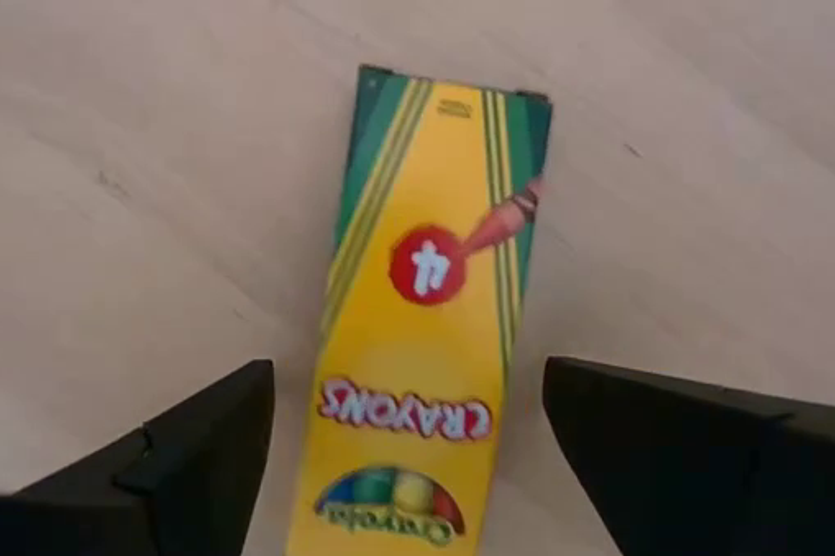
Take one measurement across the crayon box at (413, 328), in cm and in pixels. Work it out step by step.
Physical span ~ 3.5 cm
Endpoints: (324, 315), (512, 344)
Span in pixels = sqrt((512 - 324)**2 + (344 - 315)**2) = 190 px
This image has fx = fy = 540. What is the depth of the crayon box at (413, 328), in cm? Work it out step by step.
Depth = focal length * physical span / span in pixels = 540 * 3.5 / 190 = 9.9 cm
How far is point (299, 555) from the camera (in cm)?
10.1
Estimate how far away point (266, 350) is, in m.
0.115
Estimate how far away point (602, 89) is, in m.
0.111
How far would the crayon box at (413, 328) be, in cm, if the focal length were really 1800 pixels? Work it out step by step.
Depth = focal length * physical span / span in pixels = 1800 * 3.5 / 190 = 33.2 cm
